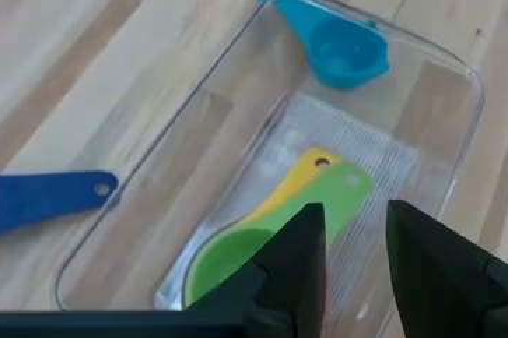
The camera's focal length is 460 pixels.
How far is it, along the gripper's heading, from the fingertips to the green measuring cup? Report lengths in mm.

165

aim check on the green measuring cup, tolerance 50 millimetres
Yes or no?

no

